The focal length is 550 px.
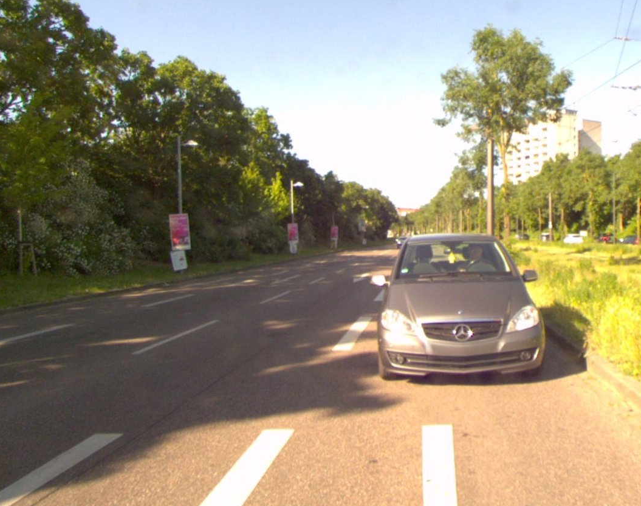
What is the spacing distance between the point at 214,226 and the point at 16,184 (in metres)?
23.3

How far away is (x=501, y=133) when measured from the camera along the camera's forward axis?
18.5 meters

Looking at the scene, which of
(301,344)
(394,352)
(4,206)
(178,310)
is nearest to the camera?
(394,352)

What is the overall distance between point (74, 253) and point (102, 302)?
4647mm

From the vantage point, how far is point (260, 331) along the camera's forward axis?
10694mm

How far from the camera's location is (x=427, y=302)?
234 inches

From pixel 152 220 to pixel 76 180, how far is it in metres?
5.25

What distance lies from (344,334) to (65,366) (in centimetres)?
417

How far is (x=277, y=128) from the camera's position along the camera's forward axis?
59022 millimetres

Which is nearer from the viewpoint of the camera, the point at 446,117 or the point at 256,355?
the point at 256,355

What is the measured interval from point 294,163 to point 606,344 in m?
54.3

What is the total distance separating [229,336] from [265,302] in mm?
5164

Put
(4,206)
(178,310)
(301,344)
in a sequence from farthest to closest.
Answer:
(4,206)
(178,310)
(301,344)

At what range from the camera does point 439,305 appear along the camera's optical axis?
5.83 metres

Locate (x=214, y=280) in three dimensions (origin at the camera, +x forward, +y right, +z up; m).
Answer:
(25.44, -4.35, -1.19)

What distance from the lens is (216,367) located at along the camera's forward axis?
788cm

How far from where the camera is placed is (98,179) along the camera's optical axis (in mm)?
29715

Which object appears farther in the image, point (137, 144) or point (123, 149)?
point (137, 144)

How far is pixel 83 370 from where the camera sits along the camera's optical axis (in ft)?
27.3

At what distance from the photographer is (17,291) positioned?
18.8 meters

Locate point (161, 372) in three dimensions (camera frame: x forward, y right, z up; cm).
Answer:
(780, -200, -158)

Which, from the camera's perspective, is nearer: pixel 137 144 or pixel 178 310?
pixel 178 310

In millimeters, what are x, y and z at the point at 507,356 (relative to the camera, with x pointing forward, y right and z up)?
(5310, 1896, -1034)
